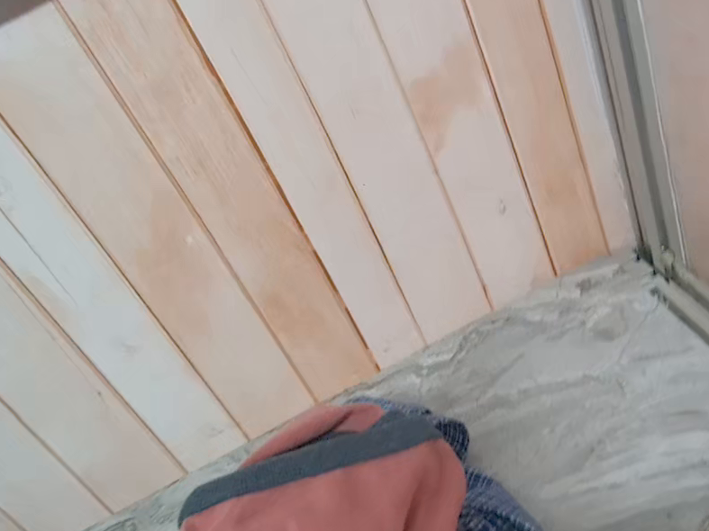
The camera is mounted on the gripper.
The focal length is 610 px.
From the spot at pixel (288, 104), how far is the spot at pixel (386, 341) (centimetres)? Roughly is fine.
20 cm.
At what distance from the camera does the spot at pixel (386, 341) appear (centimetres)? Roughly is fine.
56 cm.
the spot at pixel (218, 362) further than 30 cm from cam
Yes.
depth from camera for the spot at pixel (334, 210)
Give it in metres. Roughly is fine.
0.52 m.
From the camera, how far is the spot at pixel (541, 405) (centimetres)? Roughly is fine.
41 cm.
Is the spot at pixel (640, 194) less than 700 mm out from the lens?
Yes.
